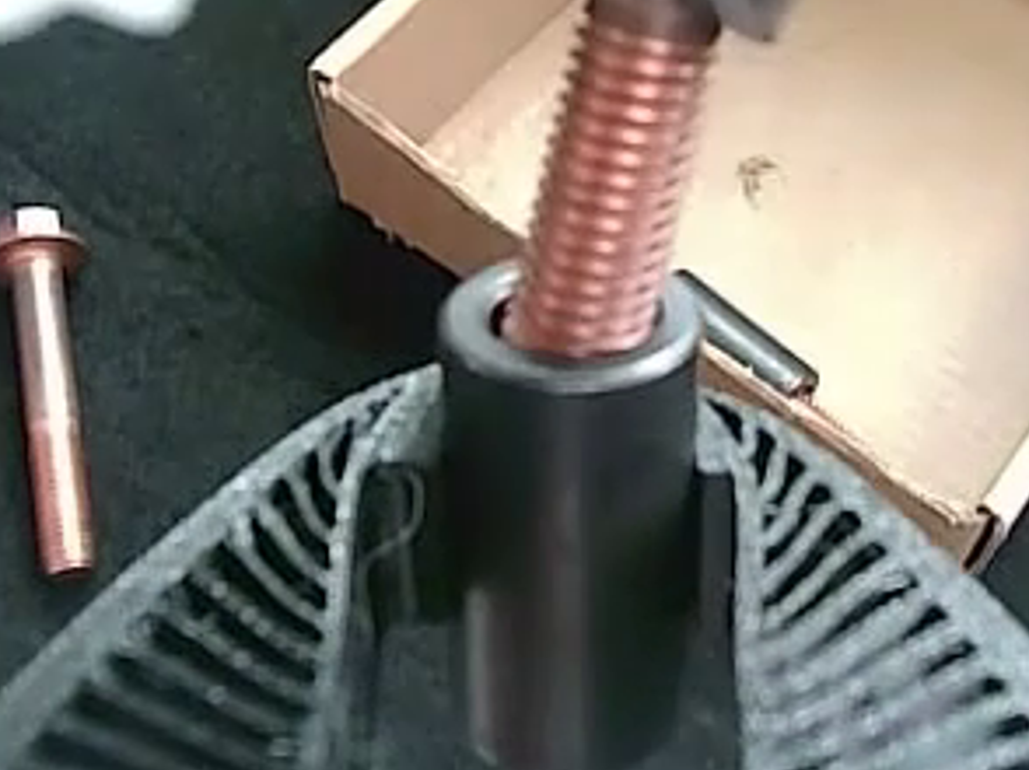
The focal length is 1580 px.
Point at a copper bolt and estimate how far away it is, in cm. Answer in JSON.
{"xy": [36, 253], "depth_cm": 31.8}
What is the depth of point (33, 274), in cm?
31.5
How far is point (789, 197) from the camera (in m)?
0.344
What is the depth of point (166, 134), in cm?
35.3
